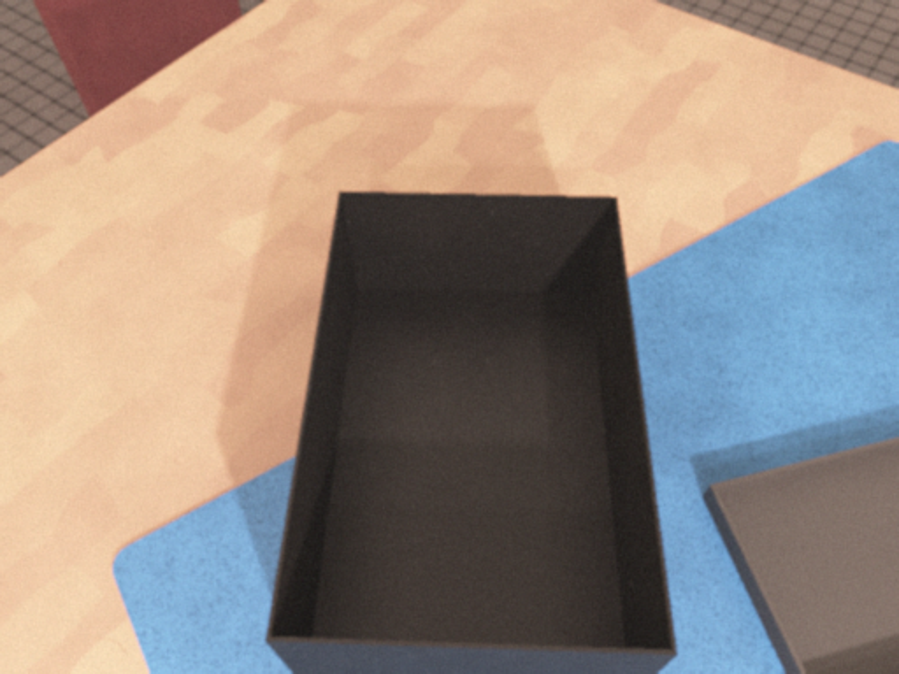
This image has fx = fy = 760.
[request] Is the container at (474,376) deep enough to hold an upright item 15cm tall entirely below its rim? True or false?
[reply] False
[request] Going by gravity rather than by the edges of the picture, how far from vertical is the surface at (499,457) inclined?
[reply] 90°
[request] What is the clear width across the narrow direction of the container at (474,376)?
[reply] 17cm
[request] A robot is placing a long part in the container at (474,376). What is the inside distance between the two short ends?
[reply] 27cm
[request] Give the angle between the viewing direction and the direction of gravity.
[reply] 35°
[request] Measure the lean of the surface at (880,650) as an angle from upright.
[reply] 90°
